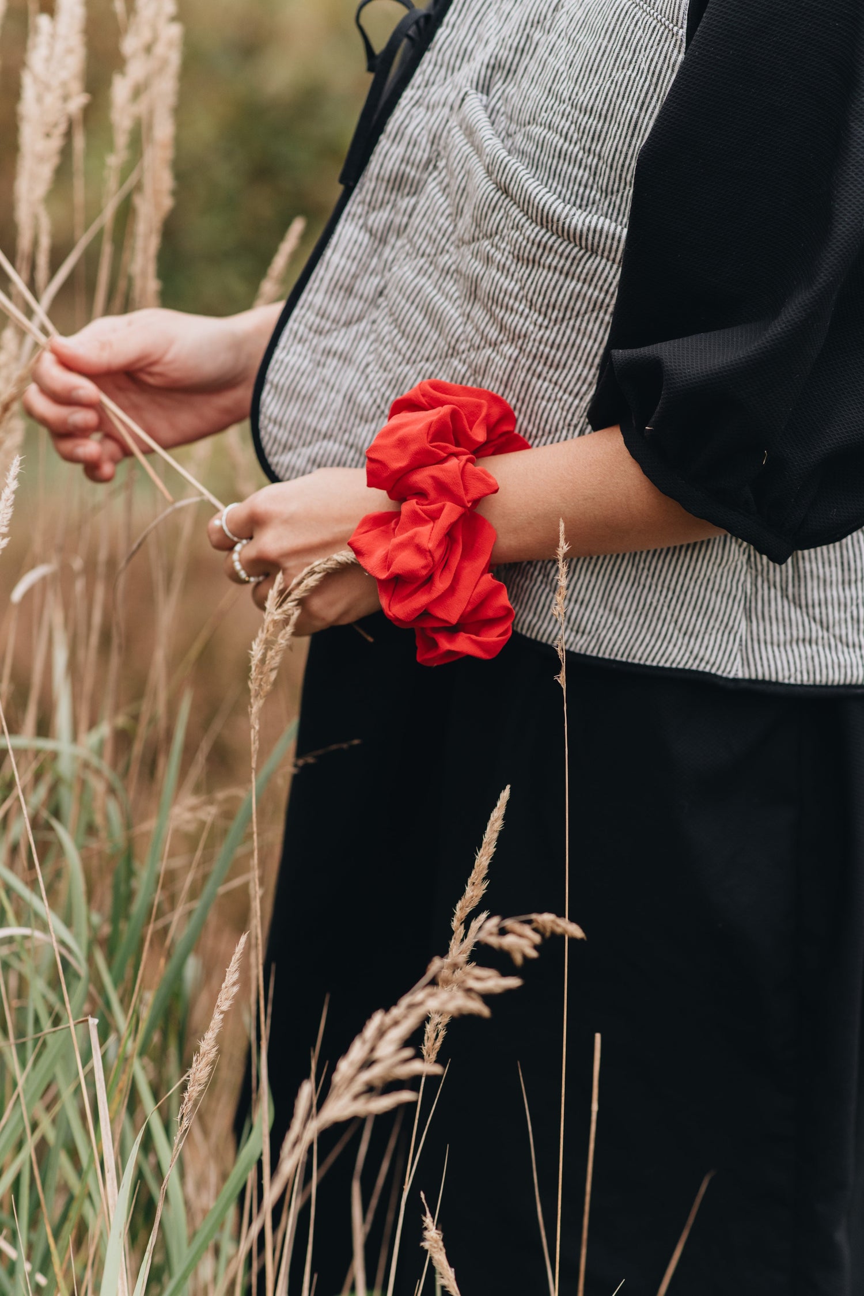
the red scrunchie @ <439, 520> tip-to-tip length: 143 millimetres
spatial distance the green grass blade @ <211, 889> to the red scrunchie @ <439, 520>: 336 millimetres
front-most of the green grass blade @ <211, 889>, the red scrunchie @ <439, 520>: the red scrunchie
